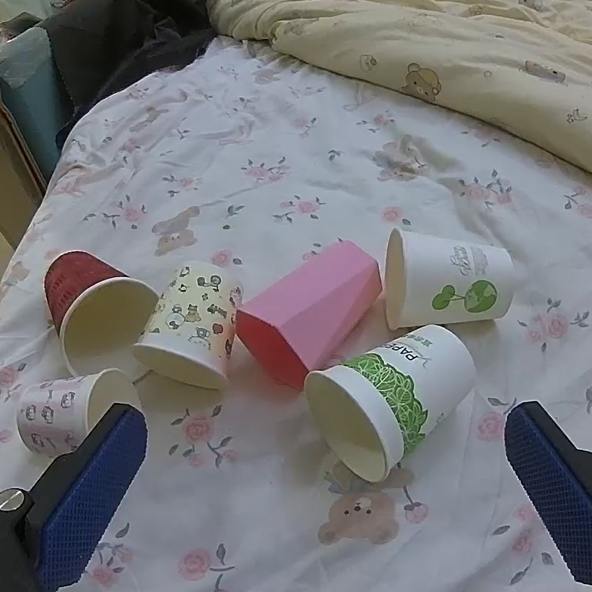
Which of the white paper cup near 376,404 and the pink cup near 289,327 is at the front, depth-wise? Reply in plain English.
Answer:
The white paper cup is closer to the camera.
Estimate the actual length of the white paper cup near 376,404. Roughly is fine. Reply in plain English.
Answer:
Around 0.10 meters long.
